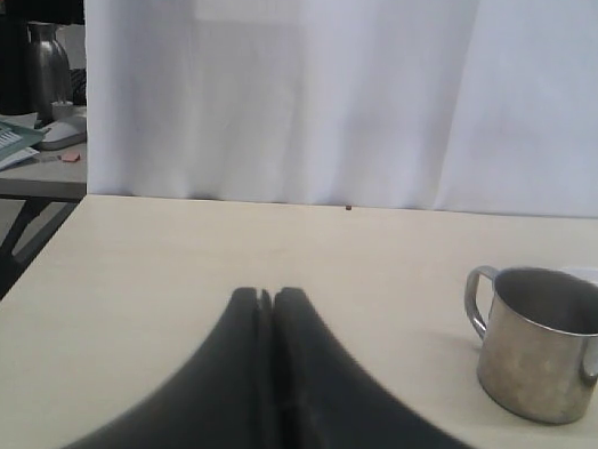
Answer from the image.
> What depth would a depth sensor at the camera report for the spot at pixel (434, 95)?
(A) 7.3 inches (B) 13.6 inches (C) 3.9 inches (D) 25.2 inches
(D)
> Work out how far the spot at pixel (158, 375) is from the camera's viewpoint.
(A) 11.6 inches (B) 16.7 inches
(B)
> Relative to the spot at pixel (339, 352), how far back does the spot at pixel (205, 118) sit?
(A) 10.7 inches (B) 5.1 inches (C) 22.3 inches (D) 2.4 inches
(C)
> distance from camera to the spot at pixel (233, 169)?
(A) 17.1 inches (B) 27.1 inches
(B)
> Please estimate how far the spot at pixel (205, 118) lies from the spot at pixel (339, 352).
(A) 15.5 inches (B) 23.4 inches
(B)
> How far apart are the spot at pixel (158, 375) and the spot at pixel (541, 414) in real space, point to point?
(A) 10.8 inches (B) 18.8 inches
(A)
